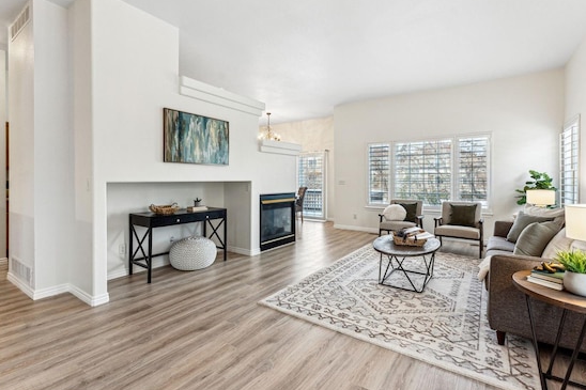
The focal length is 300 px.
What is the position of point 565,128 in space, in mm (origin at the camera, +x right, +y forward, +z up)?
(4521, 4688, 1102)

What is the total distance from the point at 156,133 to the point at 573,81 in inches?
235

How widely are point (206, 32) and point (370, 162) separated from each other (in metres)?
4.56

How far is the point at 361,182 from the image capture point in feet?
23.6

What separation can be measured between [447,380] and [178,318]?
87.2 inches

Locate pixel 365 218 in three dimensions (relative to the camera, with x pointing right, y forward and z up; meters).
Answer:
(1.77, 7.18, -0.56)

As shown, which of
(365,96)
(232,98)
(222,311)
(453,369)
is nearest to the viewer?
(453,369)

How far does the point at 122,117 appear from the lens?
3227 millimetres

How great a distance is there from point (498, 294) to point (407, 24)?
3132mm

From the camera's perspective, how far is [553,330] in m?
1.99

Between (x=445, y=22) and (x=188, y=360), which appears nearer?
(x=188, y=360)

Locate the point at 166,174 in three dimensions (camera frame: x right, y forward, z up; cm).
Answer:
(-150, 364, 25)

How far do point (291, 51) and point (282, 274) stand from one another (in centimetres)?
323

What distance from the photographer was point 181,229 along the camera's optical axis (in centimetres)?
469

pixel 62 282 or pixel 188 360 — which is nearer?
pixel 188 360

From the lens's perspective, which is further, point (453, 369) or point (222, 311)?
point (222, 311)

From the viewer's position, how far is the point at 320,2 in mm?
3145

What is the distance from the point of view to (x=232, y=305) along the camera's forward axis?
3080 millimetres

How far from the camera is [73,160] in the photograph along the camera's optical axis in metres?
3.38

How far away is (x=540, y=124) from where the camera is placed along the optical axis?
16.5 ft

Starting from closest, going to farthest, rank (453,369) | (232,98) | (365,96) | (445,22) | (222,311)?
(453,369) < (222,311) < (445,22) < (232,98) < (365,96)

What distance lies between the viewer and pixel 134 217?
3.80 metres

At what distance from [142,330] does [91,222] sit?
1.27 m
